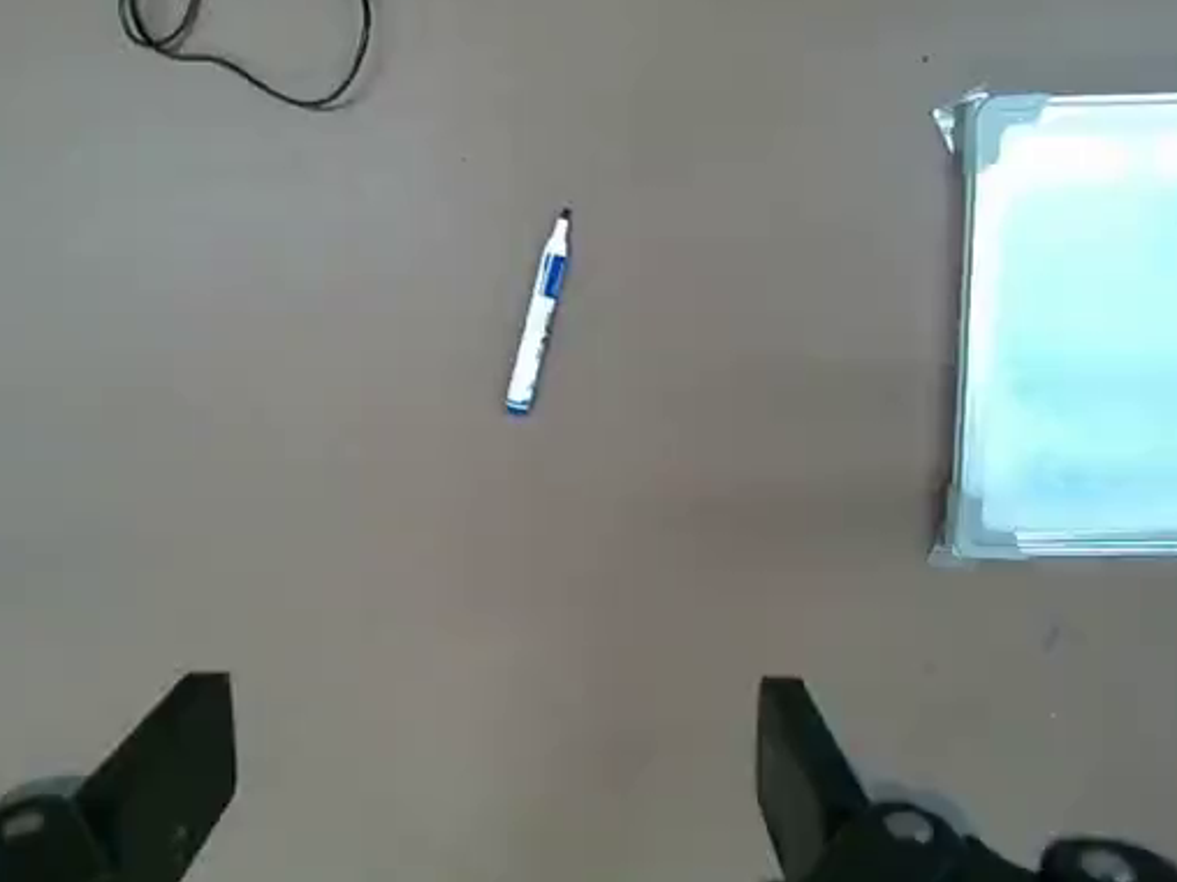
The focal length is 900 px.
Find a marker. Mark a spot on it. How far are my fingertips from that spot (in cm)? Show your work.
Where the fingertips would meet: at (500, 690), depth ≈ 15.6 cm
Marker: at (557, 248), depth ≈ 57.9 cm
Ahead = object depth - fingertip depth = 57.9 - 15.6 = 42.3 cm
Right of the fingertips ≈ 1.4 cm
Down from the fingertips ≈ -14.7 cm
Distance = √(ahead² + right² + down²) = √(42.3² + 1.4² + (-14.7)²) = 44.8 cm
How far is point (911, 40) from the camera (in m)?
0.561
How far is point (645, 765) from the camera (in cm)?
63.0
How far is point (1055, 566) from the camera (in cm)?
60.1
